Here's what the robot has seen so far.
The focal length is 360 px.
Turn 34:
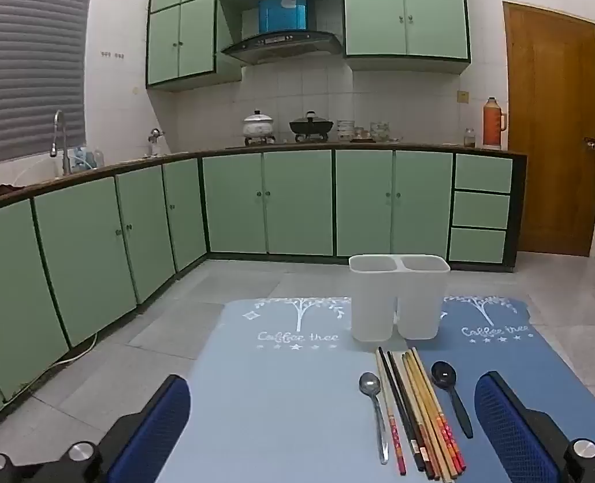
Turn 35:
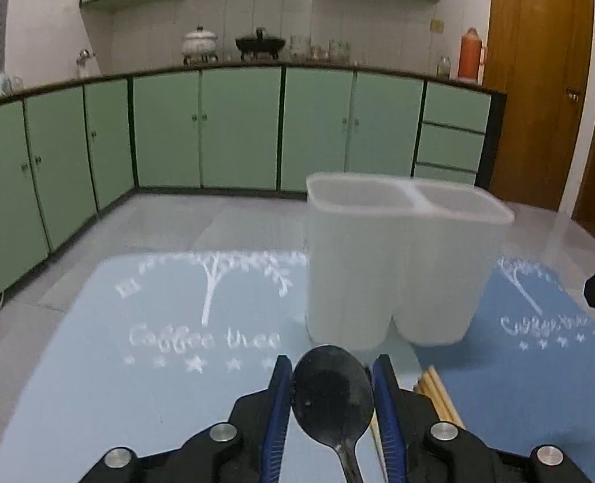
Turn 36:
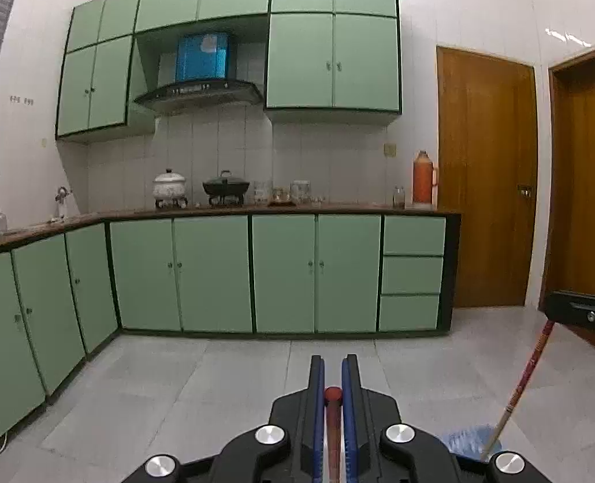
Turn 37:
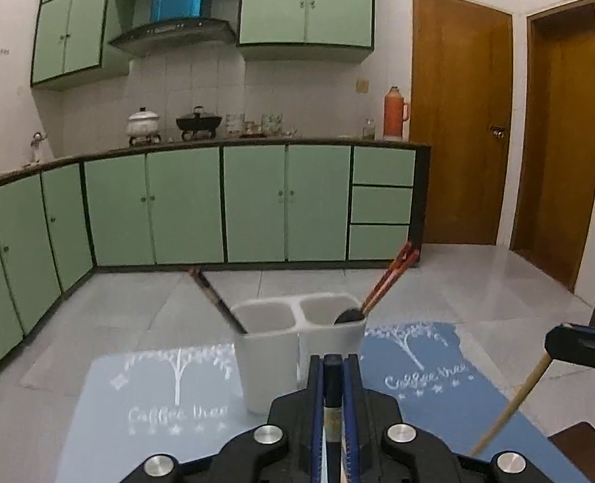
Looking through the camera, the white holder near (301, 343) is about 0.4 m away.
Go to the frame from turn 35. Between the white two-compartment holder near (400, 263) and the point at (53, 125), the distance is 1.6 m.
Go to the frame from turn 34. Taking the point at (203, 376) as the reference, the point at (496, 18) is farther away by 1.5 m.
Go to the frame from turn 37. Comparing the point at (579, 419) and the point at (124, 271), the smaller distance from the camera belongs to the point at (579, 419).
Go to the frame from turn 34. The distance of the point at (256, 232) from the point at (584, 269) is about 2.4 m.
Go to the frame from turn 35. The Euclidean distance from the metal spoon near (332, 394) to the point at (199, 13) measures 2.6 m.
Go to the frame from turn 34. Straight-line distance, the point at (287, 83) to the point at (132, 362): 2.2 m.
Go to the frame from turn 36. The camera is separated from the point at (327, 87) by 1.9 m.
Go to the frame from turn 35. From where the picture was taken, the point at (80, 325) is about 0.3 m away.
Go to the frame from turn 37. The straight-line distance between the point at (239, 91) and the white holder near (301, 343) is 2.3 m.
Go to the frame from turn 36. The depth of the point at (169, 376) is 1.6 m.
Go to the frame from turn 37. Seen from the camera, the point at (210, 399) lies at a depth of 0.4 m.
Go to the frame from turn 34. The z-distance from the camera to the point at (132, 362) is 1.3 m.
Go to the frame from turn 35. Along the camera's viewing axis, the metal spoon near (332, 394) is 0.1 m out.
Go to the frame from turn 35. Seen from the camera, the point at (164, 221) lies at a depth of 1.7 m.
